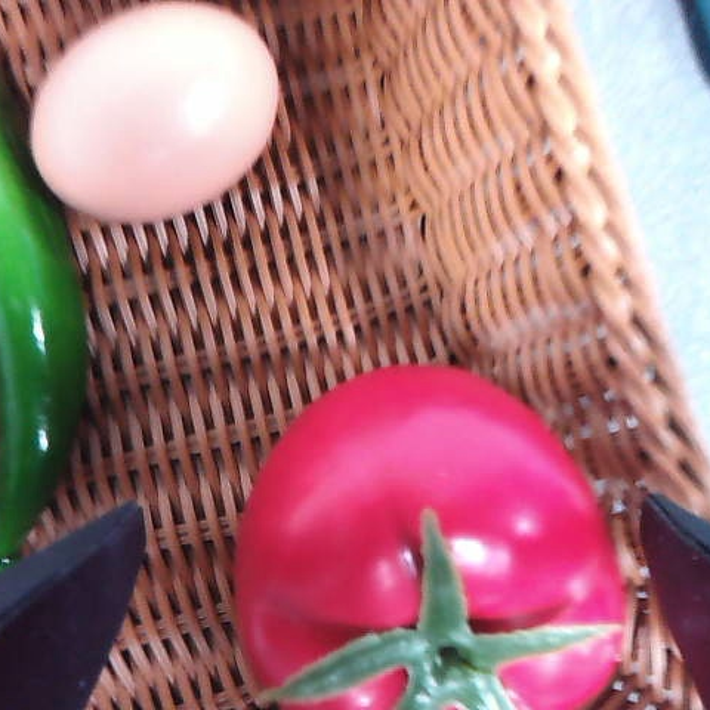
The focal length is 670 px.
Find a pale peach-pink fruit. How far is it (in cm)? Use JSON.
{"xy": [156, 113], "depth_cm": 15.5}
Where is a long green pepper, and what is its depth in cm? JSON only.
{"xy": [14, 296], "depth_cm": 15.8}
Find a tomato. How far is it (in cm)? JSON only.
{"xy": [422, 540], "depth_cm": 11.7}
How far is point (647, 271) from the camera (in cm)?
14.1
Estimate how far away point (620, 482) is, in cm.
14.8
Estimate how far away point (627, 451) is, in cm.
14.3
